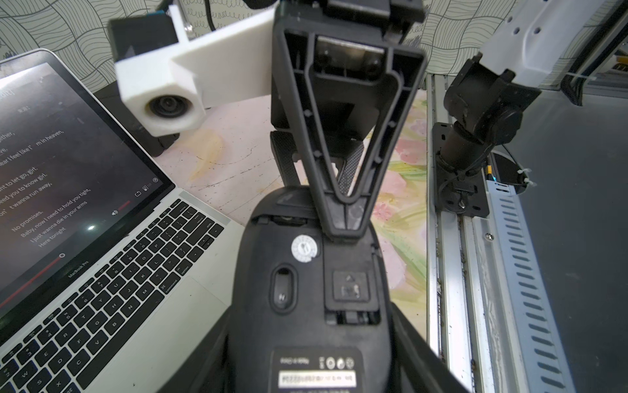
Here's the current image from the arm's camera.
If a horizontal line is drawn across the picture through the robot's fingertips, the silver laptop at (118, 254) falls above it.
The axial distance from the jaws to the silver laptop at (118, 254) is 16 centimetres.
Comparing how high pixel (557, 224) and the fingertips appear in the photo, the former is higher.
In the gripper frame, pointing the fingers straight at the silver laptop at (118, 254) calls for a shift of 25 centimetres left and 12 centimetres down.
